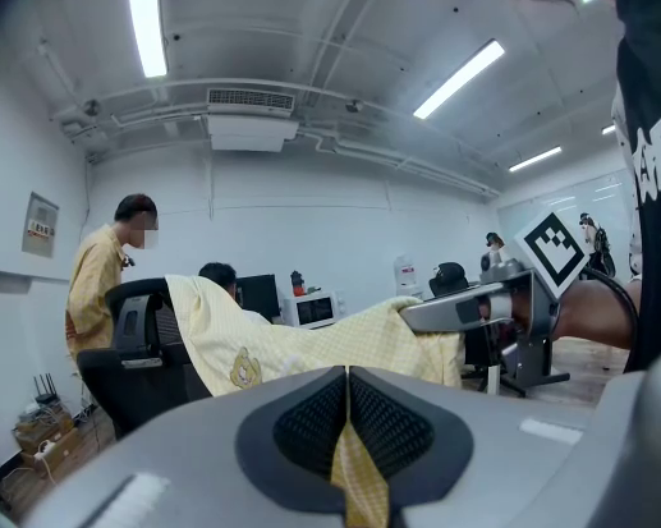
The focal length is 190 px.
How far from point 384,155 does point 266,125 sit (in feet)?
5.468

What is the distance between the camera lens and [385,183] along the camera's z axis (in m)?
3.141

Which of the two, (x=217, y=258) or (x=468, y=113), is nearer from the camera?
(x=217, y=258)

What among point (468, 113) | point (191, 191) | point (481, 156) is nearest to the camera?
point (191, 191)

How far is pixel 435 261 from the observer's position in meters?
3.323

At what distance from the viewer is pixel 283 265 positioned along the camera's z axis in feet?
7.851

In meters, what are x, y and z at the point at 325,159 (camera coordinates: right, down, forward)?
(-0.095, -1.617, 2.784)

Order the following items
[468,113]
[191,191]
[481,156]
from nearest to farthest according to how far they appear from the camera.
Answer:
[191,191] → [468,113] → [481,156]

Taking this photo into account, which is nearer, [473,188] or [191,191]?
[191,191]

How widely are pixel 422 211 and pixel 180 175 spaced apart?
389.3 centimetres

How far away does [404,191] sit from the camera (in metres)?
3.281

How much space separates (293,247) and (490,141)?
4720 millimetres

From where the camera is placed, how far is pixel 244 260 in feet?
7.354

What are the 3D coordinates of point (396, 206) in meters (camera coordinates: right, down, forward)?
(1.138, -1.006, 3.152)

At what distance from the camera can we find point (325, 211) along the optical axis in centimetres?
268.1

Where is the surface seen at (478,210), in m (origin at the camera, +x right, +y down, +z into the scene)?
(3.924, -1.479, 4.240)

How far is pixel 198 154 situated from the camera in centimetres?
213.6

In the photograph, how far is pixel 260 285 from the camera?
5.786ft

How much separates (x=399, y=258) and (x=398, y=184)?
1419 mm

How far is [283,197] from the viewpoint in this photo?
2.496 metres

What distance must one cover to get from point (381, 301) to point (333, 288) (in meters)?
0.813

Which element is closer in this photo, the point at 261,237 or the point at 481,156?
the point at 261,237

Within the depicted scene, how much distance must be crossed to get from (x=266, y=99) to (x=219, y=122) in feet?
1.841
